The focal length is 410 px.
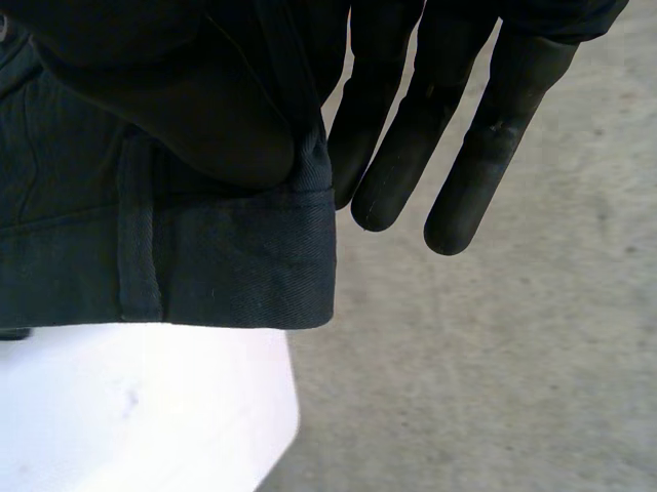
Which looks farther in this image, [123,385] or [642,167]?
[642,167]

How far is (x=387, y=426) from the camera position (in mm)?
757

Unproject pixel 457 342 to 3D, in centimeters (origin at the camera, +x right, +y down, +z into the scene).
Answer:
(23.0, 17.4, 70.1)

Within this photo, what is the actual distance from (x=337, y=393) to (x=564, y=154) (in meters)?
0.576

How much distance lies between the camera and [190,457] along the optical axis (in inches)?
19.91

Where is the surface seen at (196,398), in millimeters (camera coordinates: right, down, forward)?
(-170, 206, 533)

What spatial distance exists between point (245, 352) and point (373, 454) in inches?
13.28

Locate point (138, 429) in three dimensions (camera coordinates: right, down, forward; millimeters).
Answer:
(-204, 205, 438)

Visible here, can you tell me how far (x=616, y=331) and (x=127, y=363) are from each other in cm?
68.8

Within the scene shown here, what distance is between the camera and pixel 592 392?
635 millimetres

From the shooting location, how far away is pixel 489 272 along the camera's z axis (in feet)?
2.207

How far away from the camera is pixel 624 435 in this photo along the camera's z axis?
2.052 feet

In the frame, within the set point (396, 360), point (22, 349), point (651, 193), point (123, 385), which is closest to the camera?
point (22, 349)

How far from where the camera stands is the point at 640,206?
1.944ft

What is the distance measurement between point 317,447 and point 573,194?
65.8 centimetres

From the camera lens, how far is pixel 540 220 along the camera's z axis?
639 millimetres

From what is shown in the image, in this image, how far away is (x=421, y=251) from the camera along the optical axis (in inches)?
27.87

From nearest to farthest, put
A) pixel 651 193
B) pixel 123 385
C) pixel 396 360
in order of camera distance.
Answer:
pixel 123 385, pixel 651 193, pixel 396 360

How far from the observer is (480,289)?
68.0cm

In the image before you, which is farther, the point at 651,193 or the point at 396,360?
the point at 396,360

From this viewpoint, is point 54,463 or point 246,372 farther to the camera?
point 246,372

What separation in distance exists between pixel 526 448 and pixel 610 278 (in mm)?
315

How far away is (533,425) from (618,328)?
210mm
